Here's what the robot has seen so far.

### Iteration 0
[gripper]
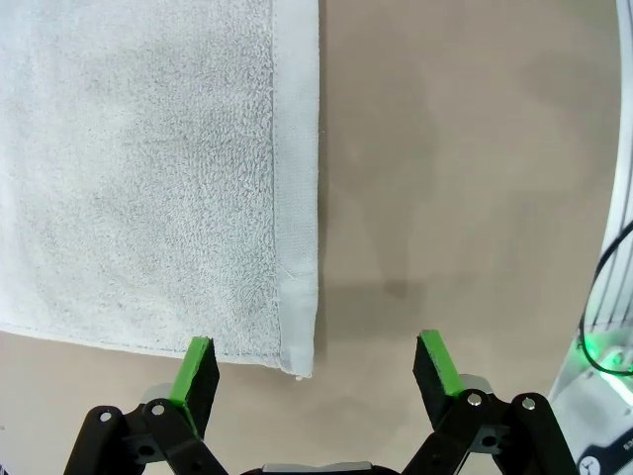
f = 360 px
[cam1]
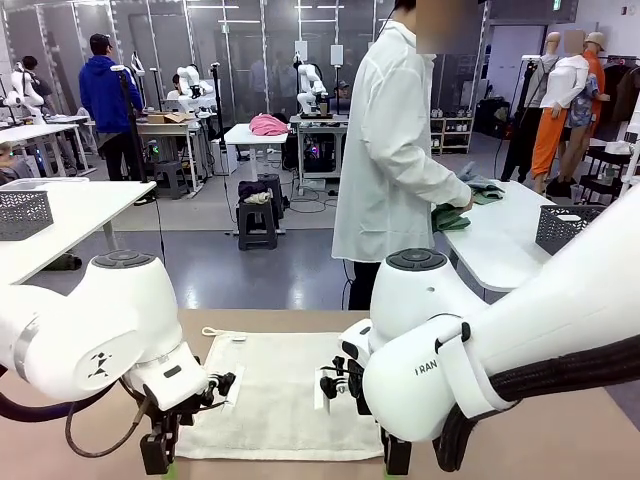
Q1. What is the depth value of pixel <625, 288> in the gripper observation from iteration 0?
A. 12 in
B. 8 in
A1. A

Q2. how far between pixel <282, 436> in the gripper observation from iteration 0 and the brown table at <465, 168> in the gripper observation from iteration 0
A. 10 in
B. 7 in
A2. B


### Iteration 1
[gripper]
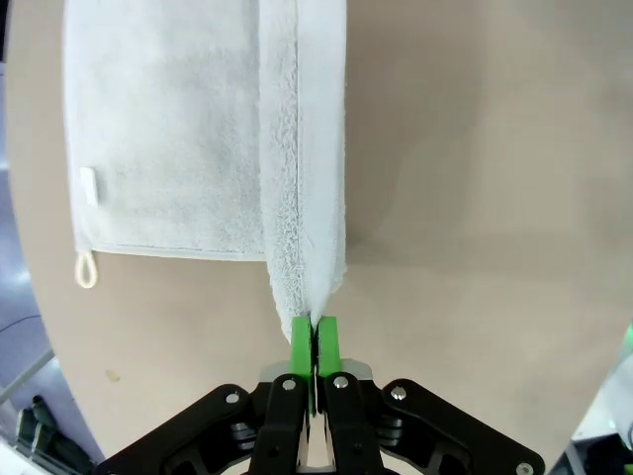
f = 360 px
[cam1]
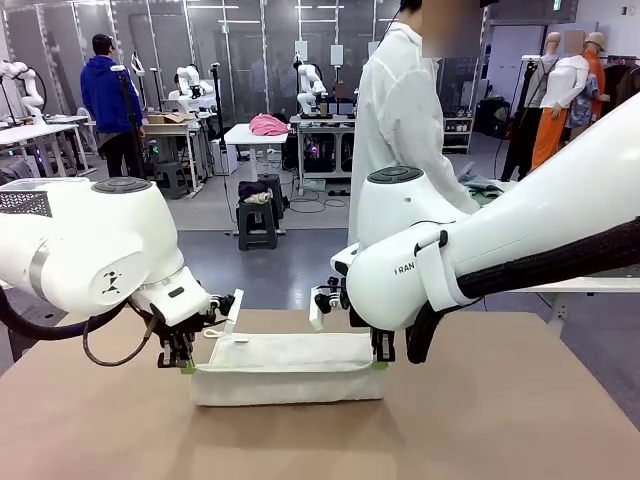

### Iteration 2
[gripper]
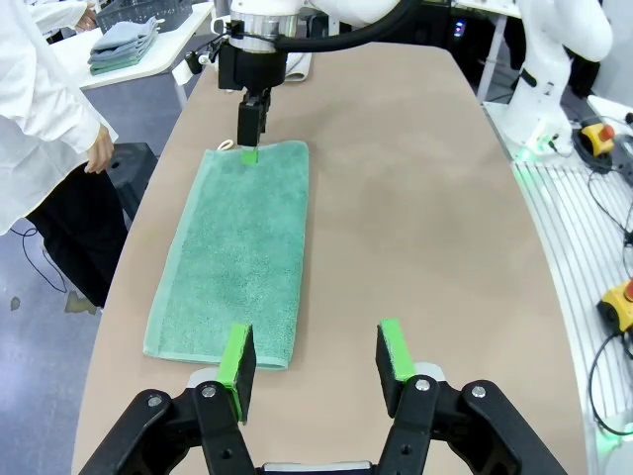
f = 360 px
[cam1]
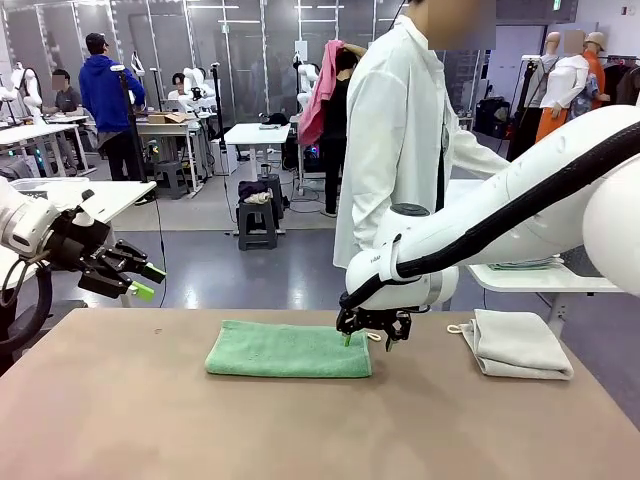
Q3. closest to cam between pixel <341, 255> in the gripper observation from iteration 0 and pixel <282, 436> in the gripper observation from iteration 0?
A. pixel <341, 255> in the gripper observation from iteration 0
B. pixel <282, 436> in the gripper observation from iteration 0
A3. A

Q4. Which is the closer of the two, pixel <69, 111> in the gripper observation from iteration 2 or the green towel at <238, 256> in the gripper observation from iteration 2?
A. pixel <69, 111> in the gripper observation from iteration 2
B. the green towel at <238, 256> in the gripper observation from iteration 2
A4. B

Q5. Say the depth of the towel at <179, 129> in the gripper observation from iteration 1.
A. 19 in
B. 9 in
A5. B

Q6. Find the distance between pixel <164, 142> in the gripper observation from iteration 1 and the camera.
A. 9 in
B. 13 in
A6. A

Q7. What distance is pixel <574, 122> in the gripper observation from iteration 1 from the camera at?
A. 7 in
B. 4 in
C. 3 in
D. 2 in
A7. A

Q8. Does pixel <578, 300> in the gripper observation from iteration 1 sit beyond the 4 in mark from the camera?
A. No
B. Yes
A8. B

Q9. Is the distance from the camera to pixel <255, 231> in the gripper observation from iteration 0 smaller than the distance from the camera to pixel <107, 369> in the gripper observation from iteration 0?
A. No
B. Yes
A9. B

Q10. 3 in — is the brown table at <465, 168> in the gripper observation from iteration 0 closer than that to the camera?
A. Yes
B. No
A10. B

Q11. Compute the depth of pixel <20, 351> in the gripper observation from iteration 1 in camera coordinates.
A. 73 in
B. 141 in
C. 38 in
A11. A

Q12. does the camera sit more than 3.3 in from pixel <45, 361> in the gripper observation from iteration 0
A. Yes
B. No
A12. A

